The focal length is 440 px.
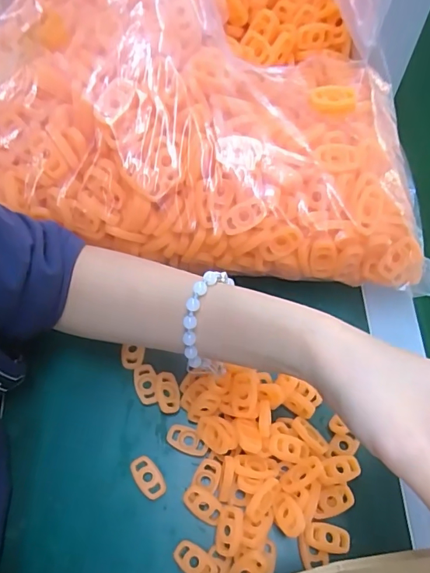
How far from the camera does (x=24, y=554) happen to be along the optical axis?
0.277m

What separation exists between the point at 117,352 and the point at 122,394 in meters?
0.036

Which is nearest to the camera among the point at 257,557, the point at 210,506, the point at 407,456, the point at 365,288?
the point at 407,456

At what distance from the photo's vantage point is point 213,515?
0.288 meters

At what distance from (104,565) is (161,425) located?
10.5 cm

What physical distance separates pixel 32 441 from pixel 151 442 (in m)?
0.091

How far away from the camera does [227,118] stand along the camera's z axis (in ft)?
1.083

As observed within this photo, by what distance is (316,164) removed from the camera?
320 millimetres

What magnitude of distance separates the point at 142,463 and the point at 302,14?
14.85 inches

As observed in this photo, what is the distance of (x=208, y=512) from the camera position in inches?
11.28

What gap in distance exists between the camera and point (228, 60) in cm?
33.2

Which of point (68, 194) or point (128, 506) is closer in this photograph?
point (128, 506)

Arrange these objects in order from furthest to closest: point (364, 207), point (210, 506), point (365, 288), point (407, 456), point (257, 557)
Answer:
1. point (365, 288)
2. point (364, 207)
3. point (210, 506)
4. point (257, 557)
5. point (407, 456)

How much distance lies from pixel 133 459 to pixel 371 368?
0.646ft

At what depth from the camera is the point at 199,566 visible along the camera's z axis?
0.868 feet

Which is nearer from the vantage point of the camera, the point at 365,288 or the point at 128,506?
the point at 128,506

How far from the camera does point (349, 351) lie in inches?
8.21

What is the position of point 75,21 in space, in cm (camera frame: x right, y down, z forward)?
(-9.5, -17.4, 33.7)

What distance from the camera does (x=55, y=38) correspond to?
0.333 metres

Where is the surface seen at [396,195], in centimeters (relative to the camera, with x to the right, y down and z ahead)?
(12.6, -5.9, 32.9)

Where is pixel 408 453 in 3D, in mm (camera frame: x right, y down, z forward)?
(78, 68, 171)

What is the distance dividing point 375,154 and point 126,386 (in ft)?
0.807
